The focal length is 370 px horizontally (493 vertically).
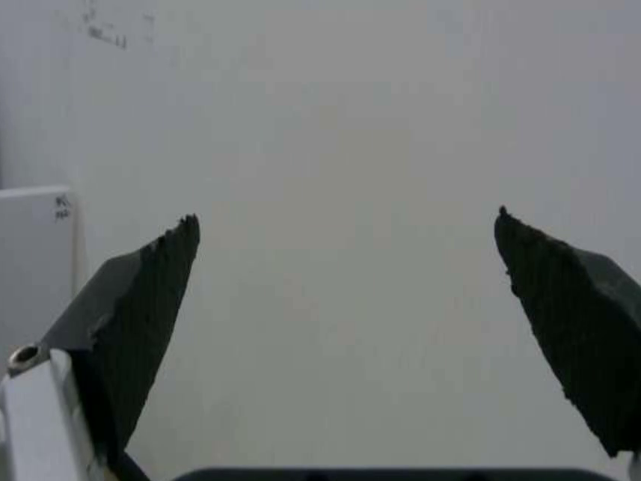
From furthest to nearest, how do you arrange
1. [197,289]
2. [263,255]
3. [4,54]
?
[4,54] > [197,289] > [263,255]

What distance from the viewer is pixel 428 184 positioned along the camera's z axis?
16.36 inches

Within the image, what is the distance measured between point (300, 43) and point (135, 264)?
0.428 meters

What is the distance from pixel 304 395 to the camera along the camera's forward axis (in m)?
0.538

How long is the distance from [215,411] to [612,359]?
639 mm

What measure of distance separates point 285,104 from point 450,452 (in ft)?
1.287

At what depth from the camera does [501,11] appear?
1.179 feet

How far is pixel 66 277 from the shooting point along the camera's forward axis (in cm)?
77.6

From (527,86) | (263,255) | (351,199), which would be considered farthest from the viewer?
(263,255)

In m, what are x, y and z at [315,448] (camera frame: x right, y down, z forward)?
(-0.008, 0.229, 0.541)

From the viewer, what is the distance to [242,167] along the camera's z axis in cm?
54.2

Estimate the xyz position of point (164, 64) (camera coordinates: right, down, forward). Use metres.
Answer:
(-0.256, -0.217, 0.594)

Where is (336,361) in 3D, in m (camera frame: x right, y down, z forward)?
(0.023, 0.125, 0.504)

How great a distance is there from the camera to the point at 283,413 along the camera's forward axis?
0.562 meters

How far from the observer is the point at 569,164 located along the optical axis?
13.72 inches

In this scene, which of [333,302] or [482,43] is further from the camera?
[333,302]

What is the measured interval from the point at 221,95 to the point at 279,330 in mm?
278

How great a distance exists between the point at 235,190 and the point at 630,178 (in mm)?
467

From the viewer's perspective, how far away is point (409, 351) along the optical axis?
1.479 ft

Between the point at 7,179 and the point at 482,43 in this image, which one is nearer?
the point at 482,43

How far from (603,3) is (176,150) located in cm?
57.1

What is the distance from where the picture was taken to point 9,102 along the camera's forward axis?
2.811ft

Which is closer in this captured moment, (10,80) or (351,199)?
(351,199)
